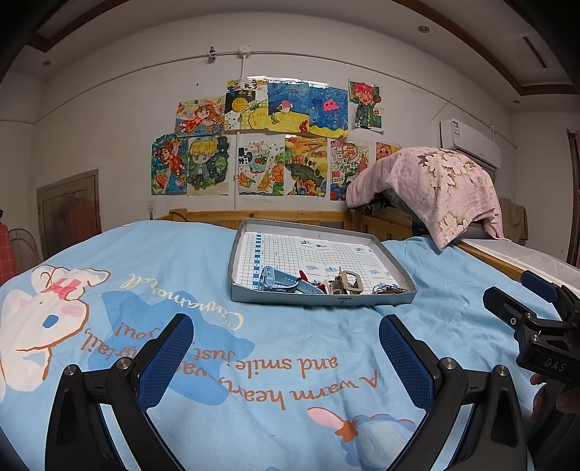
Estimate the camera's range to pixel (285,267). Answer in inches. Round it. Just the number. 17
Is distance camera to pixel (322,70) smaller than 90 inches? Yes.
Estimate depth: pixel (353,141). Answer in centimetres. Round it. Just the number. 122
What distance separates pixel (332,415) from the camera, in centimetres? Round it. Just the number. 16
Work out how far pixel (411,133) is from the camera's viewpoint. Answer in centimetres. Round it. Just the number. 124
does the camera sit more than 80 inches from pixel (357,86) No.
